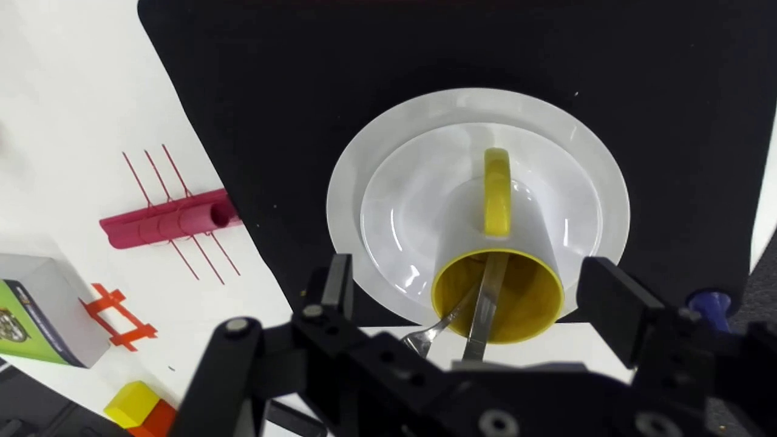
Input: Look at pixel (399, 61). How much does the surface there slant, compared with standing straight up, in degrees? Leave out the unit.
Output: 90
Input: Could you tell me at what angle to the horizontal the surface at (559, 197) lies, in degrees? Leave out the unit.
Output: 16
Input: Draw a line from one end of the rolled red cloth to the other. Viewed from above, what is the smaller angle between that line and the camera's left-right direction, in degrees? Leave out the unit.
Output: 19
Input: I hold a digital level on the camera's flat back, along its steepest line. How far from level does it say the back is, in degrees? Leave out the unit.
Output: 36
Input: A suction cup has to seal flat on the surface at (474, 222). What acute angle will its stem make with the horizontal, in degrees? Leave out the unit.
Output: 1
